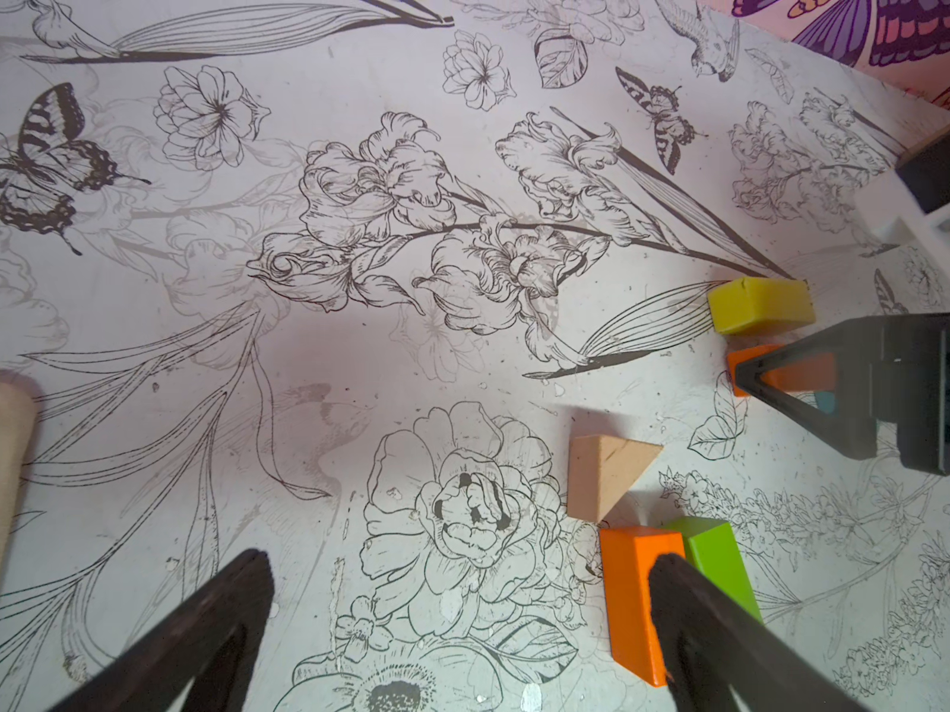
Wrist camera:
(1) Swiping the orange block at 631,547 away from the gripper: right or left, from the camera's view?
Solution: right
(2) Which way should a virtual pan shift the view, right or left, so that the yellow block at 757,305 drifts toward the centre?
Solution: right
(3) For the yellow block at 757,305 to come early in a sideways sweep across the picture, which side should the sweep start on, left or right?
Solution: right
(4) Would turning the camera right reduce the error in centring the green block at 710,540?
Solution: yes
